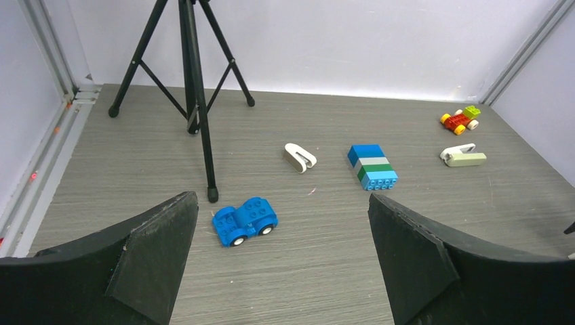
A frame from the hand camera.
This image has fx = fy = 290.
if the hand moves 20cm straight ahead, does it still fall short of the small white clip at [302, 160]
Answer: yes
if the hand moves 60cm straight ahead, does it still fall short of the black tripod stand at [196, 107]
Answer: no
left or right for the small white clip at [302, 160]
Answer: right
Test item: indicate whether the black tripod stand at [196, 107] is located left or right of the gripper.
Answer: left
